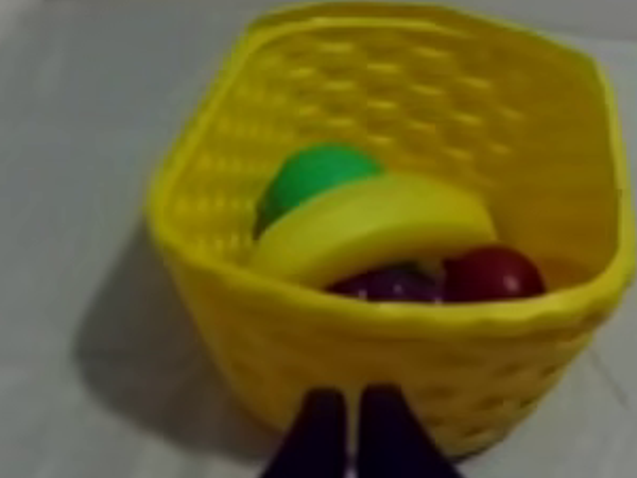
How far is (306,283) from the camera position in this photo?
0.337 meters

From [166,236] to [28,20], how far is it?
0.462 m

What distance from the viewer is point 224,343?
29.7cm

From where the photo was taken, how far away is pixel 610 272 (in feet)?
0.873

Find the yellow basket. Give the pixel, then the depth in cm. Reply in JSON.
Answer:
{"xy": [468, 117], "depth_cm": 44.2}

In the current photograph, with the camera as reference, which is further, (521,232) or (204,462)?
(521,232)

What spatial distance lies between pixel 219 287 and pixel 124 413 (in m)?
0.108

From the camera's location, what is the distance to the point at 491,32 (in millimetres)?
417

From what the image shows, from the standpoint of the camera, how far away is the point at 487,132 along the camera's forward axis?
439 millimetres

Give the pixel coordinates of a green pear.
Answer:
(311, 181)

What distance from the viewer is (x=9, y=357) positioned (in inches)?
14.56

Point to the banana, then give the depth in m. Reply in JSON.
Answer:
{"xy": [368, 230], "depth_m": 0.341}

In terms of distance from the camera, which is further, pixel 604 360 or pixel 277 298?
pixel 604 360

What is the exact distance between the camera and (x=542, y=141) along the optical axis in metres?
0.410

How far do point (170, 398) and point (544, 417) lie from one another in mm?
164

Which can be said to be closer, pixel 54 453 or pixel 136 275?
pixel 54 453

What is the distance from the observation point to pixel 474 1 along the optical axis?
642 millimetres

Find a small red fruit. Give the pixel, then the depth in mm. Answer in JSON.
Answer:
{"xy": [493, 275], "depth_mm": 344}

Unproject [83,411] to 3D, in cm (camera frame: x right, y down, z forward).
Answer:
(-10.2, 7.6, 34.4)

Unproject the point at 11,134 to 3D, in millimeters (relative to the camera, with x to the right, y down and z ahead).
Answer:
(-204, -68, 517)

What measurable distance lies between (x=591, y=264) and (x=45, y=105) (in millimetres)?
388
